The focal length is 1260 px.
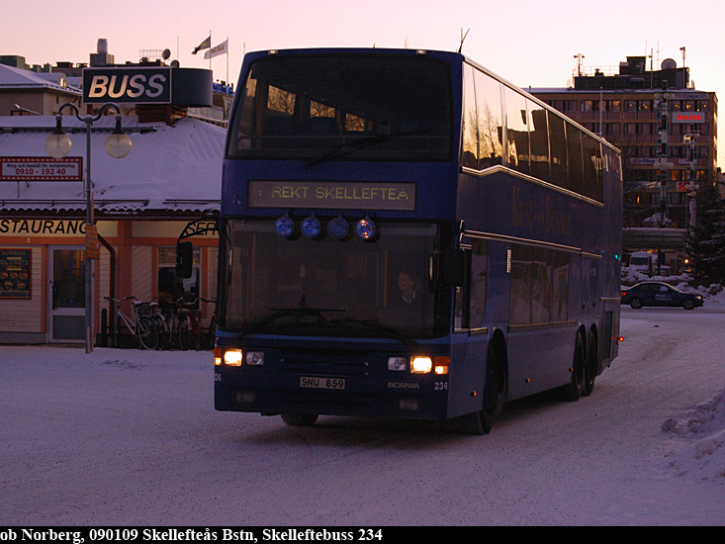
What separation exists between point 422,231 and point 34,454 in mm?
4276

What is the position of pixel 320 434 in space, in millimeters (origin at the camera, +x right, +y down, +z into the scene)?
(-462, 1808, 14021)

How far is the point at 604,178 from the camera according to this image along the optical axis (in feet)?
69.4

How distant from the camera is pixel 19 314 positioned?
30.7 metres

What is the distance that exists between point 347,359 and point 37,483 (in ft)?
11.6

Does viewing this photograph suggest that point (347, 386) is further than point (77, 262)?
No

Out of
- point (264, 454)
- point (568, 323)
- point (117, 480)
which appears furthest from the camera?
point (568, 323)

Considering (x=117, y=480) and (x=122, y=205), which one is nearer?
(x=117, y=480)

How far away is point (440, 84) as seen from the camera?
12.7 m

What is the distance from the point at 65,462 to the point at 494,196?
5.49 metres

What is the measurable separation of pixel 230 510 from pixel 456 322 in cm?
448

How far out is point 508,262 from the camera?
14.8 m

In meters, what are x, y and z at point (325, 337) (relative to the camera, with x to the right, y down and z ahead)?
(-0.36, 0.65, 12.44)

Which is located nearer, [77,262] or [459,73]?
[459,73]

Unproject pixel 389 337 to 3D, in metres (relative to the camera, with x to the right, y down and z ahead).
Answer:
(0.26, 0.64, 12.31)

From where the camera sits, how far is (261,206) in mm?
12658

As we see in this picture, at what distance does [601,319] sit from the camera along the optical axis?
21665mm

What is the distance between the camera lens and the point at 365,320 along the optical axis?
40.7ft

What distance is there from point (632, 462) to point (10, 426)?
22.6ft

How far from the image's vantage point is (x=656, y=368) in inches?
1017

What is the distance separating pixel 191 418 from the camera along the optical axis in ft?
50.4

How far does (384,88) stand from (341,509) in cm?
533

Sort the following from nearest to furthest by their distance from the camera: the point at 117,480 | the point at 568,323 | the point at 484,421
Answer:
the point at 117,480 → the point at 484,421 → the point at 568,323
